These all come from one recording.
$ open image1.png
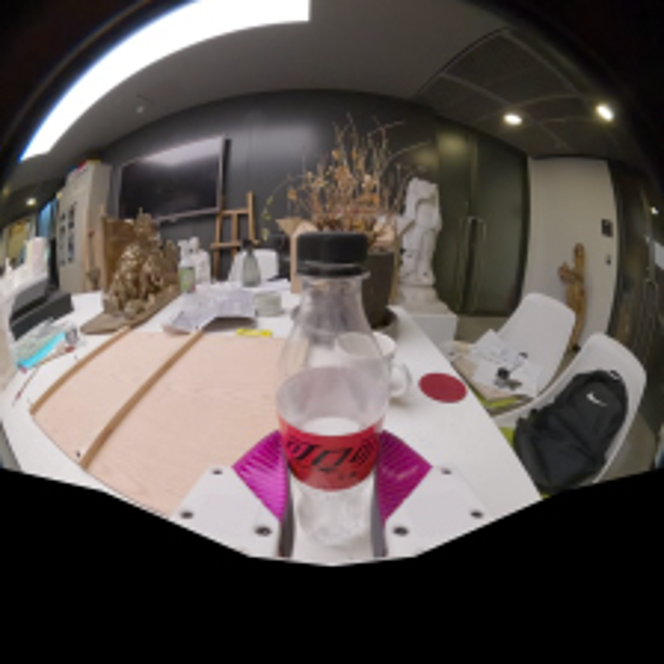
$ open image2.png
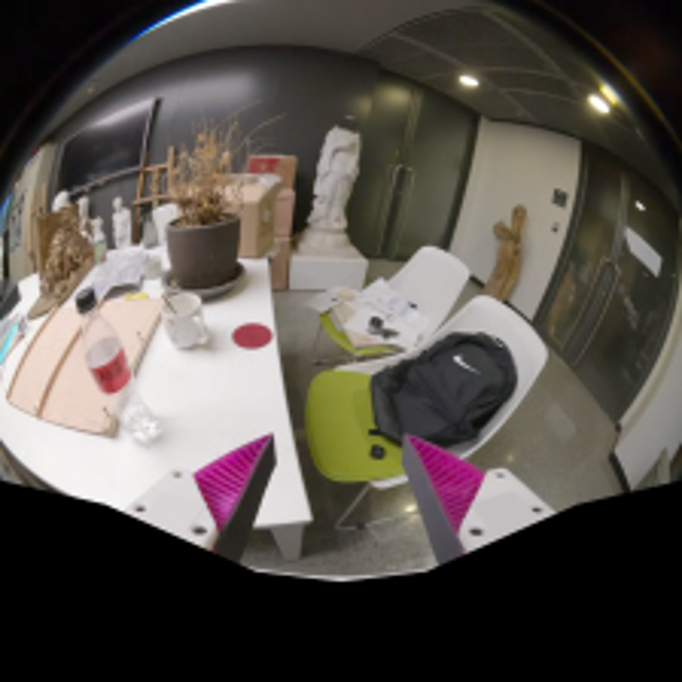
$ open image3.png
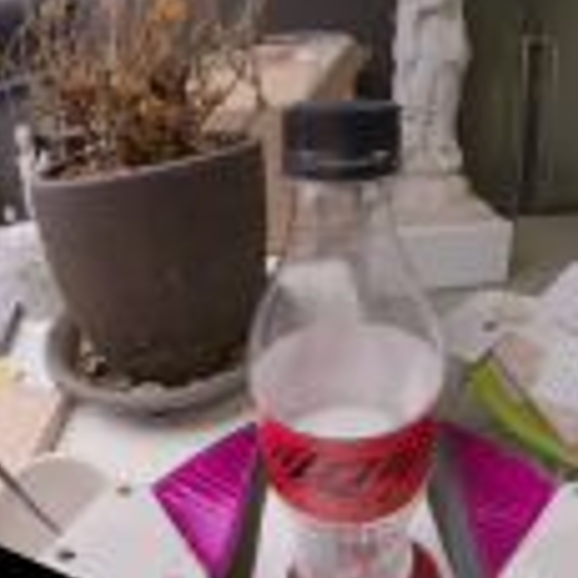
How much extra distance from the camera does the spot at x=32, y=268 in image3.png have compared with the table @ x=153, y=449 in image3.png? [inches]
7.9 inches.
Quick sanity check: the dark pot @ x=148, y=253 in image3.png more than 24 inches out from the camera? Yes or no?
No.
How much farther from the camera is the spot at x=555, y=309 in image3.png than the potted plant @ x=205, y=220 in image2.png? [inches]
12.4 inches.
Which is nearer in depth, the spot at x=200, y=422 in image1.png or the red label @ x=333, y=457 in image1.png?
The red label @ x=333, y=457 in image1.png.
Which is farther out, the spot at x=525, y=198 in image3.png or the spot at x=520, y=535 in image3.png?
The spot at x=525, y=198 in image3.png.
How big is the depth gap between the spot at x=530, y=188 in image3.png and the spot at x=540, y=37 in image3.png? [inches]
20.9 inches.
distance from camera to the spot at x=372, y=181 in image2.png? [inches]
110.0 inches.
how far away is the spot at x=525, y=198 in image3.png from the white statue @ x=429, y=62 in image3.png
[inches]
63.0 inches.
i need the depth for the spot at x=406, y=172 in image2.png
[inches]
109.5 inches.
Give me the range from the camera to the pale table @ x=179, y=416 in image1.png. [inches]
12.5 inches.
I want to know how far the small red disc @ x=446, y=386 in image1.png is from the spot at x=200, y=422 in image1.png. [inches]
15.9 inches.
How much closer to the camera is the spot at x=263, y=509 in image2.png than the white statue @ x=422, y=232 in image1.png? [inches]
71.5 inches.
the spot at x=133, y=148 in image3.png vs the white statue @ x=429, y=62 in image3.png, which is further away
The white statue @ x=429, y=62 in image3.png.
